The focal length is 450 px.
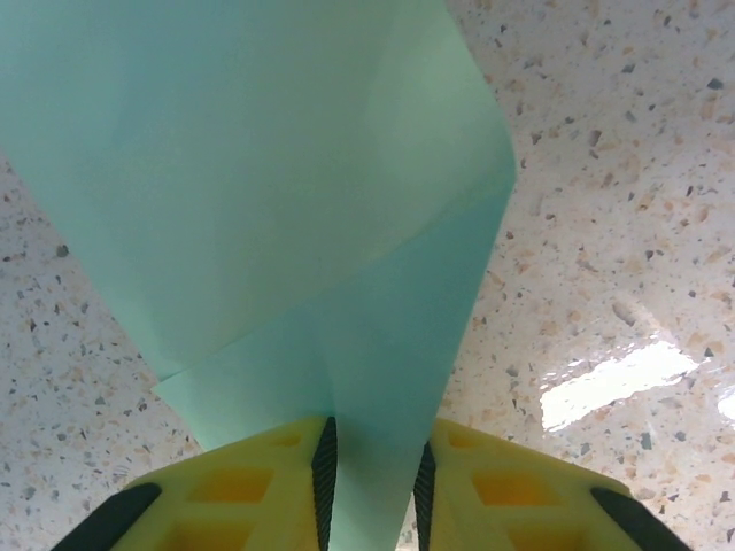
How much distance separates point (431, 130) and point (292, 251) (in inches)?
1.70

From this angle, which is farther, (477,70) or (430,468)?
(477,70)

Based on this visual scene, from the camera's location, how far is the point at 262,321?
0.367 ft

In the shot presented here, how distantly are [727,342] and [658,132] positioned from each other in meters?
0.05

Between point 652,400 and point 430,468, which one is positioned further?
point 652,400

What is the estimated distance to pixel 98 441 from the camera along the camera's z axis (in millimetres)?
122

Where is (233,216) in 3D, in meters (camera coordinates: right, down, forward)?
(-0.033, -0.014, 0.110)

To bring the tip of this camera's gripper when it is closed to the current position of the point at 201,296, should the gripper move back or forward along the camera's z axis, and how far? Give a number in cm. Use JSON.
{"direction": "forward", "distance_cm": 2.0}

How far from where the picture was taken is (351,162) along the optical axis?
104 mm

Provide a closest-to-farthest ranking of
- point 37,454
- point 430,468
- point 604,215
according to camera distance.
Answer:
point 430,468
point 604,215
point 37,454

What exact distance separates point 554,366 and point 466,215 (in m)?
0.04

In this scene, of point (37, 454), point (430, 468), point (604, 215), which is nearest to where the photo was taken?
point (430, 468)

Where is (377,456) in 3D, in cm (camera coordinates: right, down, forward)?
(0.2, 4.4, 10.9)

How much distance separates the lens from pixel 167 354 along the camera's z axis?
0.384 feet

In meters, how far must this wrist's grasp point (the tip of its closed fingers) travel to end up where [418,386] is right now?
0.02

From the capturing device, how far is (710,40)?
0.09 meters

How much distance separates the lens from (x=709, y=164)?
0.10 meters

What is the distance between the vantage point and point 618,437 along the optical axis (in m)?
0.10

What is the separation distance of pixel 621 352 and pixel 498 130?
0.06m

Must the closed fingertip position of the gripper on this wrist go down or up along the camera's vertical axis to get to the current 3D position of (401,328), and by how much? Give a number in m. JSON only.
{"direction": "up", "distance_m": 0.021}

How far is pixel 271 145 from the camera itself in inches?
4.18

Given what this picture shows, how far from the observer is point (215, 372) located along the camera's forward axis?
0.12 m

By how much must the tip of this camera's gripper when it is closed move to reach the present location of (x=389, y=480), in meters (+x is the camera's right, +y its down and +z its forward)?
(0.004, 0.016, 0.016)

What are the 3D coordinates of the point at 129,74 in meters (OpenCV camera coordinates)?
(-0.058, -0.049, 0.107)

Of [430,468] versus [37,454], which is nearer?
[430,468]

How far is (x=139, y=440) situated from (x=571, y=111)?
0.448 ft

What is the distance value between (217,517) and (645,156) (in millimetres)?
107
